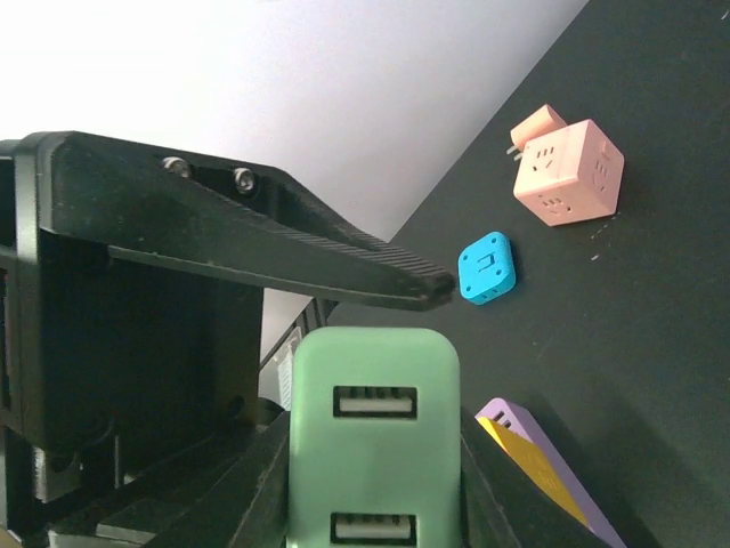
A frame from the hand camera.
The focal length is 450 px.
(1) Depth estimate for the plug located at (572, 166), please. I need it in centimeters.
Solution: 34.1 centimeters.
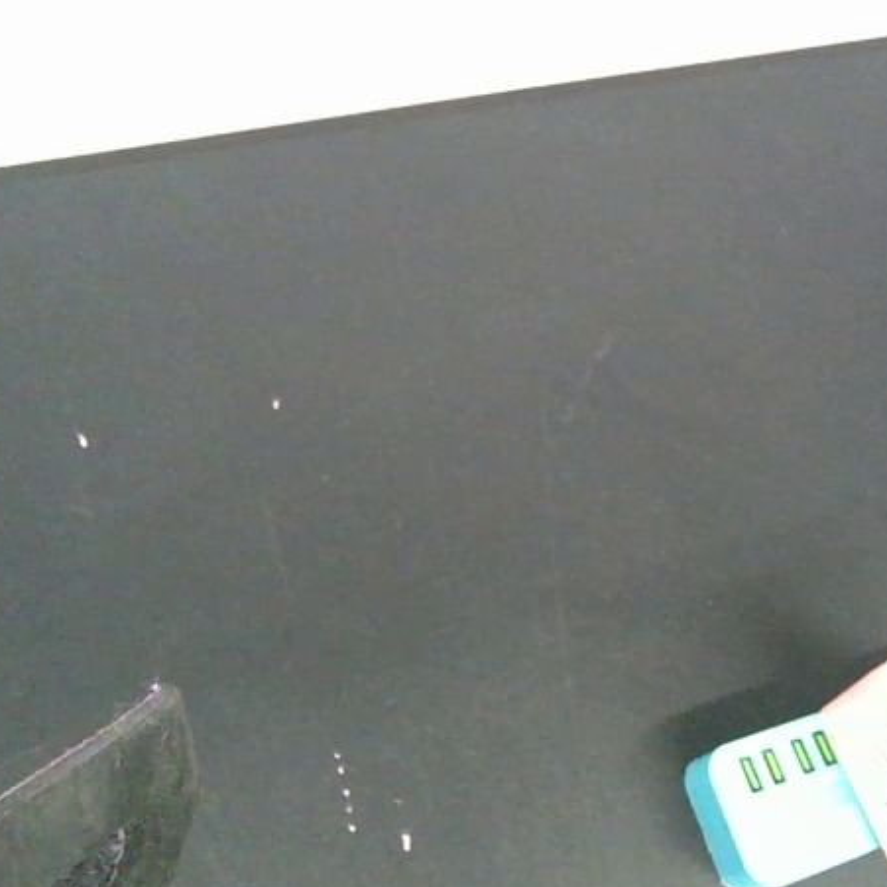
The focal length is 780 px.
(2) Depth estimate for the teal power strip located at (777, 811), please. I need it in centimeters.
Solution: 27.4 centimeters.
